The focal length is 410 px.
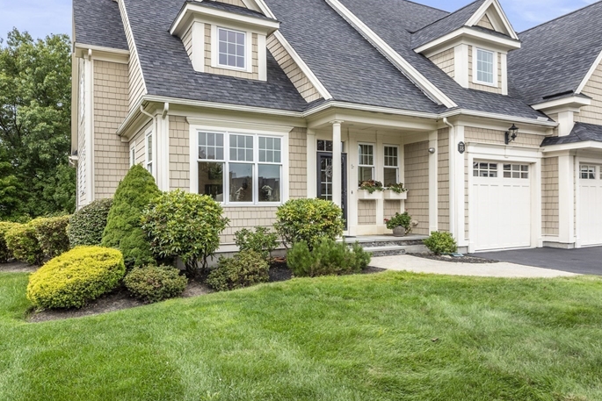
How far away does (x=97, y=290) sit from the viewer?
614cm

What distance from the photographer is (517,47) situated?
13147 millimetres

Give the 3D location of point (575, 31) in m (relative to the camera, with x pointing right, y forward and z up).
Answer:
(9.53, 15.30, 5.96)

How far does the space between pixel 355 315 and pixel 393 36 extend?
37.7 feet

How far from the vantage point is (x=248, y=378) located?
139 inches

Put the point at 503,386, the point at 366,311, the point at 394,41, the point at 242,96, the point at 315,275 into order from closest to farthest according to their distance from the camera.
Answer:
the point at 503,386 < the point at 366,311 < the point at 315,275 < the point at 242,96 < the point at 394,41

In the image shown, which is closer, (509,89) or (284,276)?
(284,276)

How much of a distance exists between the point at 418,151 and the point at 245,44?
5.73 meters

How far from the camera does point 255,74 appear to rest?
10.6m

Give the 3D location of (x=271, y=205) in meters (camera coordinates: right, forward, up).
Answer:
(-0.73, 9.89, -0.12)

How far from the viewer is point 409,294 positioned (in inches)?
245

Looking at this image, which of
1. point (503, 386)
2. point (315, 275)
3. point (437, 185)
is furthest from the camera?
point (437, 185)

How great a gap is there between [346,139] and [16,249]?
367 inches

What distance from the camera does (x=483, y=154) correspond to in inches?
453

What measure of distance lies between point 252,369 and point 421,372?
5.01 feet

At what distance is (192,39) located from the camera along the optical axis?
9973 millimetres

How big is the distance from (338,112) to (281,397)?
7429 millimetres

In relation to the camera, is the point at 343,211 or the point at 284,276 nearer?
the point at 284,276

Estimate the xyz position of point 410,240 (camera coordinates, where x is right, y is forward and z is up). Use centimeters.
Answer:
(285, 1115, -106)

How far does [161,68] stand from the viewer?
938cm

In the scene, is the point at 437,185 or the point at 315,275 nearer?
the point at 315,275

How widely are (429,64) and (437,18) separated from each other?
5.47 m

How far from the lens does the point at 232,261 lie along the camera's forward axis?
25.3 ft
